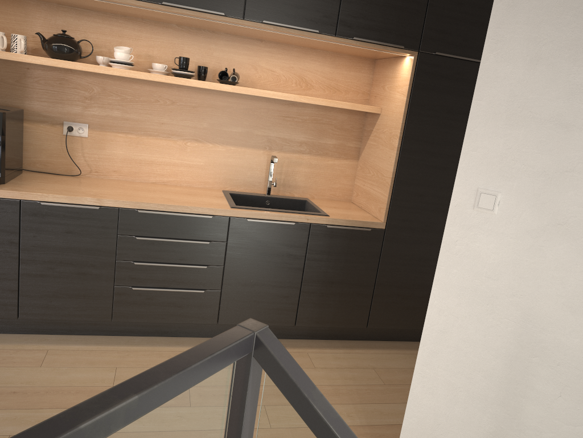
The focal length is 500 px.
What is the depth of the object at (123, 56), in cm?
300.9
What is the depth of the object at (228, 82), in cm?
322.4
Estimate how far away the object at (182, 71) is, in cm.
312.2
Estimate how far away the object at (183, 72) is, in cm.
312.4
